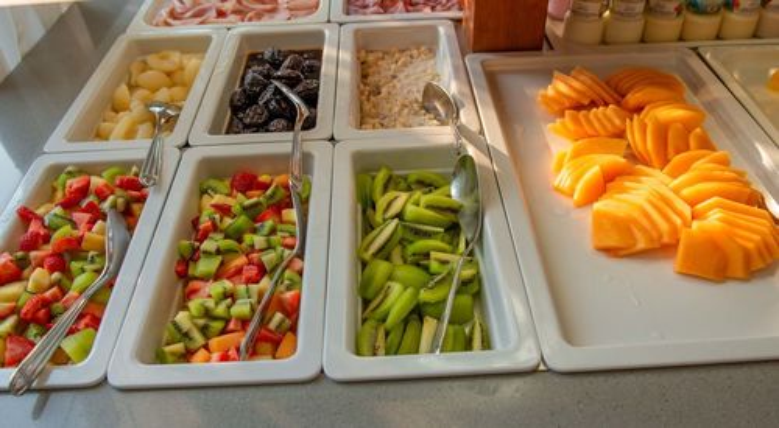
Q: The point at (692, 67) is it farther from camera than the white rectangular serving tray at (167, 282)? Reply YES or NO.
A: YES.
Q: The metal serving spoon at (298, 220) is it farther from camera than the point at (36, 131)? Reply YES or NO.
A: NO.
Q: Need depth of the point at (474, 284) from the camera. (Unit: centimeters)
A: Somewhere near 73.9 centimeters.
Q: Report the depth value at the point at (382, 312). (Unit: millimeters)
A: 711 millimeters from the camera.
